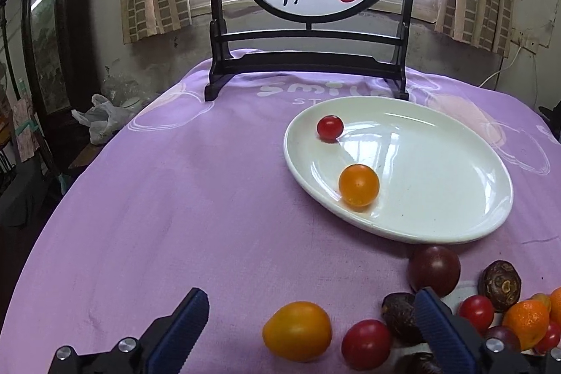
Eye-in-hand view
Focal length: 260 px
- the yellow-orange tomato at (298, 331) range from camera: 13.5cm
- the purple tablecloth at (188, 195) range from camera: 23.7cm
- the dark purple tomato at (435, 270) range from camera: 16.0cm
- the small orange tomato at (359, 186) range from camera: 20.9cm
- the dark wooden screen at (310, 27) range from camera: 36.8cm
- the brown wrinkled fruit at (501, 286) range from camera: 16.1cm
- the small red tomato at (330, 128) depth estimate: 27.9cm
